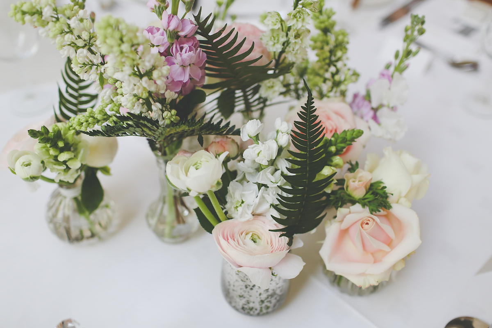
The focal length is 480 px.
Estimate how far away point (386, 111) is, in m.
0.56
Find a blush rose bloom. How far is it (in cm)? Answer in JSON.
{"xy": [370, 243], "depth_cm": 46.6}
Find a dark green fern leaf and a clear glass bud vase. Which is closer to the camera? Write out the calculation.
Dark green fern leaf: at (304, 176), depth ≈ 41.9 cm
Clear glass bud vase: at (170, 210), depth ≈ 56.5 cm
Depths: 41.9 < 56.5
Closer to the camera: dark green fern leaf
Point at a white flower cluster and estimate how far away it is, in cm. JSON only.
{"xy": [259, 172], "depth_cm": 42.6}
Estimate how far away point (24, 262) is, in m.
0.57
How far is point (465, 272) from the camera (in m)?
0.57
